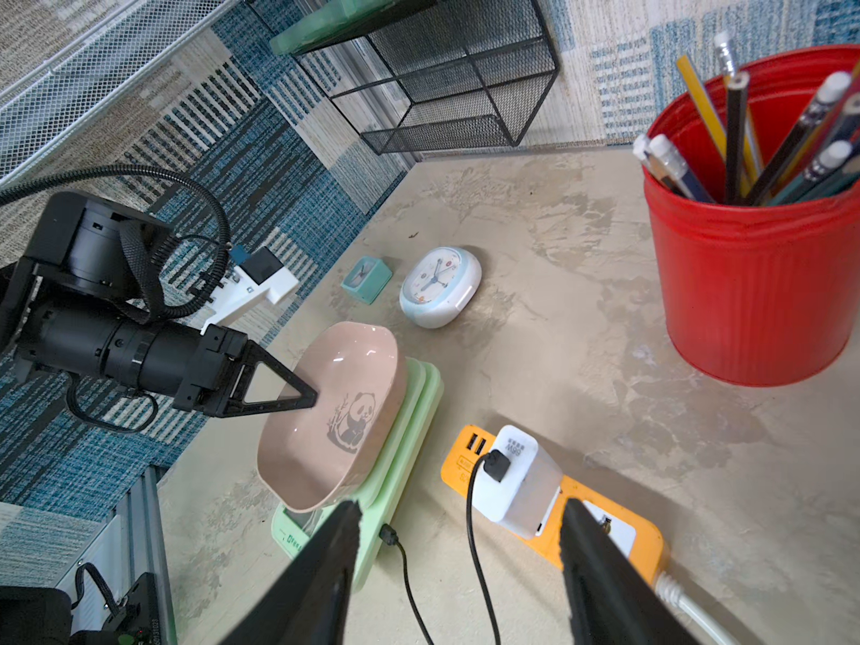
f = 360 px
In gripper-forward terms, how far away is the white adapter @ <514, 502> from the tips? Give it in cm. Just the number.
8.2
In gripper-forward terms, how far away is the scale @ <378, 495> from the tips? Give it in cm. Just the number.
13.8
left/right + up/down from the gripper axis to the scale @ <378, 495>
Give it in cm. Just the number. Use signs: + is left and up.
[6.7, -15.9]
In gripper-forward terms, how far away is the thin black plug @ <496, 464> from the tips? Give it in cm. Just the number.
9.1
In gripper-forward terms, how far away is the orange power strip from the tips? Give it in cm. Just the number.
6.6
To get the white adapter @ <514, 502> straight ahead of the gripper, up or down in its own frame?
down
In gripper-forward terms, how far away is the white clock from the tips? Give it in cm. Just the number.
34.4
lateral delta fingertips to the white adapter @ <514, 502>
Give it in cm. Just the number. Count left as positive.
-3.1
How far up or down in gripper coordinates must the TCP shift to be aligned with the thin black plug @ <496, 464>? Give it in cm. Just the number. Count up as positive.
-7.6
